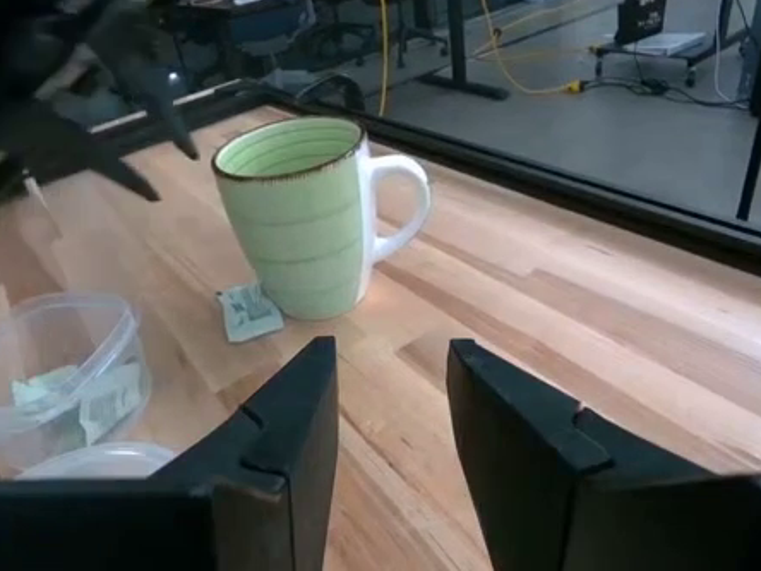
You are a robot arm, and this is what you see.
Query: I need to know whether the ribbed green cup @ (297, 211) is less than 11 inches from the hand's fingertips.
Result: yes
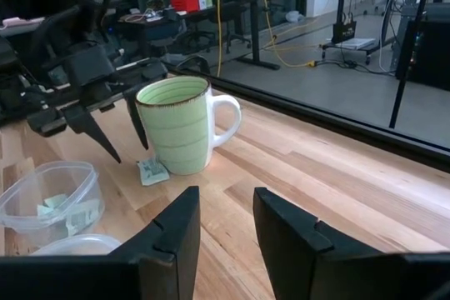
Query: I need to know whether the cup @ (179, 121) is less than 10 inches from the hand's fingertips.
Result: yes
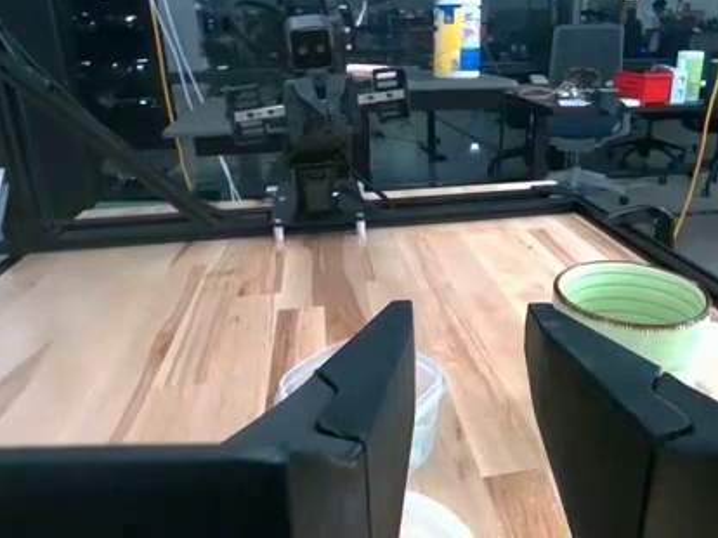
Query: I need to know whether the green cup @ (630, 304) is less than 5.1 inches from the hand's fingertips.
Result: no
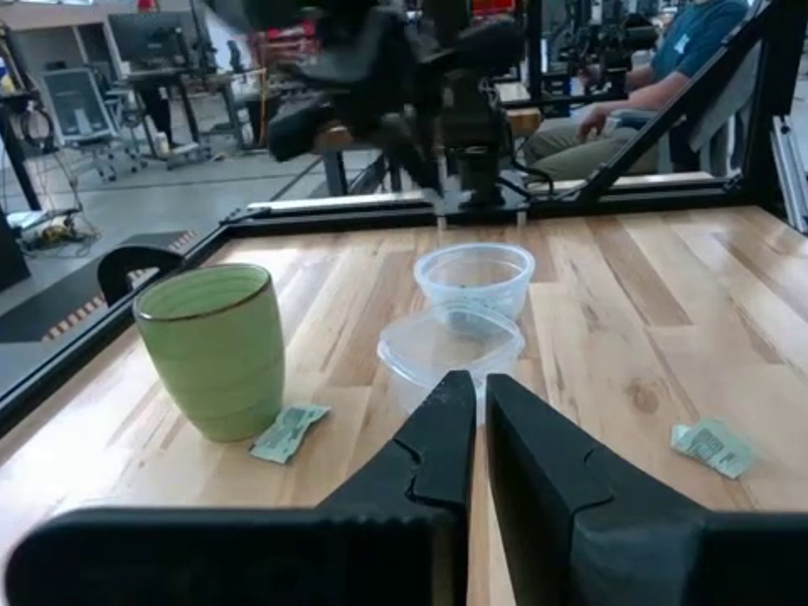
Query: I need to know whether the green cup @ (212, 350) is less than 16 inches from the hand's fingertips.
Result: yes
